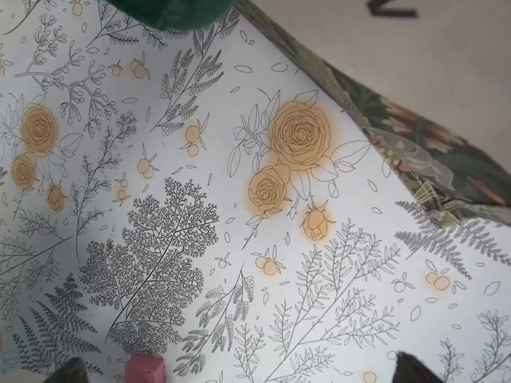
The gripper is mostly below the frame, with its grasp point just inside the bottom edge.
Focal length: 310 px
How far must the arm move sideways so the gripper is aligned with the pink block seen at [146, 368]? A rough figure will do.
Answer:
Left: 8 centimetres.
What's the approach-axis offset to the pink block seen at [146, 368] from the fingertips? A rough figure will do.
Answer:
11 centimetres.
If I wanted my jaws lined up with the floral cloth seen at [210, 231], how far would I slide sideways? A rough figure will do.
Answer:
Left: 2 centimetres.
how far do I still have to push forward to be even with the floral cloth seen at [210, 231]
A rough figure will do.
Answer:
14 centimetres.
